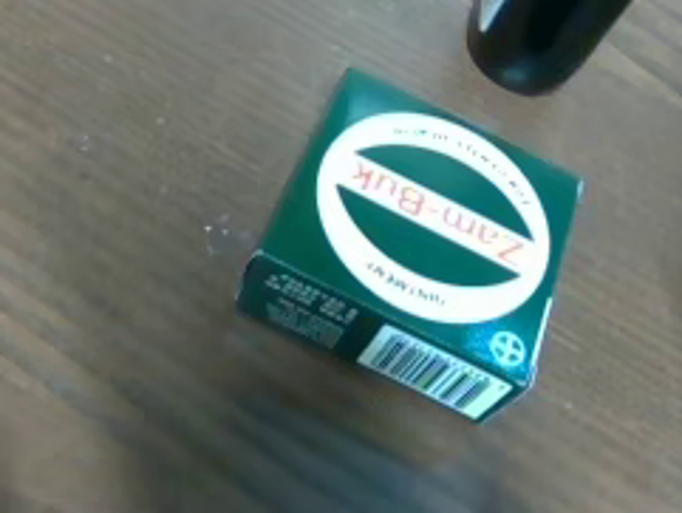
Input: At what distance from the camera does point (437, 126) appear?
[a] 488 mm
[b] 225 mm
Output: b
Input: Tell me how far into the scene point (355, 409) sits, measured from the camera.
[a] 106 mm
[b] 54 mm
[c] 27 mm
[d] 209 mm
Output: d
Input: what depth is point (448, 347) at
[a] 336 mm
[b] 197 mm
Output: b
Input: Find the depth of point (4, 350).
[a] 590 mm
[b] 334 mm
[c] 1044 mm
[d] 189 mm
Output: d
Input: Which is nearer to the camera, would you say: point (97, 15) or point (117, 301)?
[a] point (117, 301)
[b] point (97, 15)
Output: a
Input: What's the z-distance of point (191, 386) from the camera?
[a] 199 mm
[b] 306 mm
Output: a
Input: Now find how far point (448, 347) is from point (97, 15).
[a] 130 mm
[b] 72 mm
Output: a
